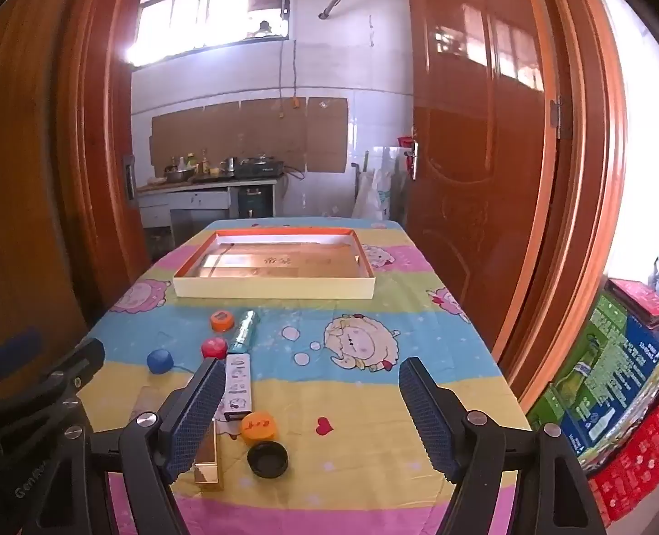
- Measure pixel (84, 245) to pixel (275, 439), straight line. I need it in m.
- Around 0.412 meters.
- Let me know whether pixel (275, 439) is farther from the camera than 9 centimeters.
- Yep.
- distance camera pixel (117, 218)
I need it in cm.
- Around 37.7 centimeters.
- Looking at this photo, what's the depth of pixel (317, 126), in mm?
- Around 2122 millimeters.
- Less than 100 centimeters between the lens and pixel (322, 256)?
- Yep.
